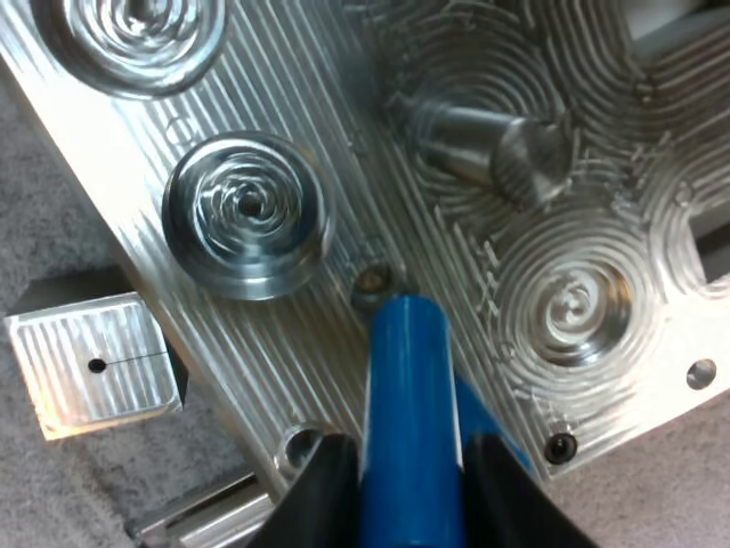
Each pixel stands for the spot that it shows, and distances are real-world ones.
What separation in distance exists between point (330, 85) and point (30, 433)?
0.156 m

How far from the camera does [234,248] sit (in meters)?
0.171

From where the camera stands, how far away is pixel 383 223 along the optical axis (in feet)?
0.568

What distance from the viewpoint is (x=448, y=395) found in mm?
115

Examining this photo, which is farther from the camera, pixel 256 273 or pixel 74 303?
pixel 74 303

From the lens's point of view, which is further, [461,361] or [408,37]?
[461,361]

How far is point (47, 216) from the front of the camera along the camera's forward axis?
0.693 feet

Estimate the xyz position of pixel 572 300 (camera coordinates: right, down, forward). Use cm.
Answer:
(5.4, 0.4, 19.1)

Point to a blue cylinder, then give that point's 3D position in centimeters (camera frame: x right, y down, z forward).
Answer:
(404,400), at (0.5, 1.8, 11.0)

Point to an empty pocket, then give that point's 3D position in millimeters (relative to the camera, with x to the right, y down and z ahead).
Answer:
[572,307], at (54, 6, 192)

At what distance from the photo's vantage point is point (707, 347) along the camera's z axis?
20.4 centimetres

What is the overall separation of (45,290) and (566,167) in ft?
0.504

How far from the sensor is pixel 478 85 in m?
0.167

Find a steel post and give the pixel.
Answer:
(489, 143)

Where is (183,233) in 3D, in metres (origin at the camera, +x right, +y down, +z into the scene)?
(-0.045, -0.012, 0.166)

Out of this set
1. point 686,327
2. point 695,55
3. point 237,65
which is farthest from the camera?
point 686,327

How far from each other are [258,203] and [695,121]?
0.376ft

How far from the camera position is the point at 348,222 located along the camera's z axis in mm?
171

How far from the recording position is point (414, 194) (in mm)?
172

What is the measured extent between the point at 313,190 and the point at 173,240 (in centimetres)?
3.5
